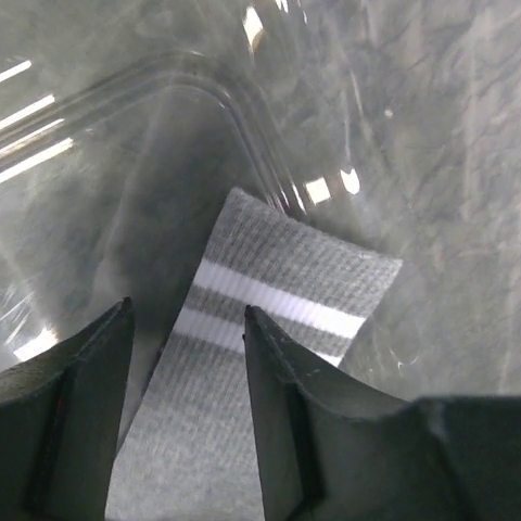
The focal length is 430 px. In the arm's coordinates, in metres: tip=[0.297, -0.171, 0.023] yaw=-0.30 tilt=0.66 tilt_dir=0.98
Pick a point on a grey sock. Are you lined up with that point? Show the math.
Grey sock: pixel (187, 466)
Spot straight below the gripper: (183, 301)
Error right in the image ≈ 0.001 m
Error up in the image ≈ -0.078 m
Image right, in the arm's axes = (cos(yaw), sin(yaw)) = (cos(-0.30), sin(-0.30)) = (0.955, -0.296)
Image up, in the arm's axes = (-sin(yaw), cos(yaw)) = (0.296, 0.955)
Move = error right × image right + error up × image up = 0.001 × (0.955, -0.296) + (-0.078) × (0.296, 0.955) = (-0.022, -0.075) m
Target = tip + move = (0.297, -0.171) + (-0.022, -0.075) = (0.275, -0.246) m
Length of the move = √((-0.022)² + (-0.075)²) = 0.078 m
Lined up (within 0.02 m)? 0.078 ≥ 0.02, so no
